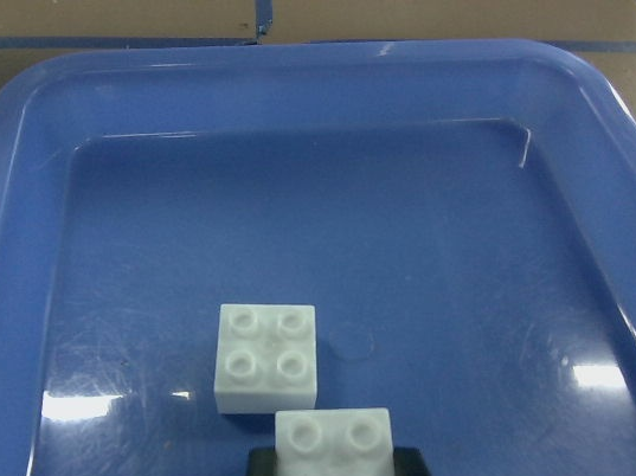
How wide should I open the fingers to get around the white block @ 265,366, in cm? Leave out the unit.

3.2

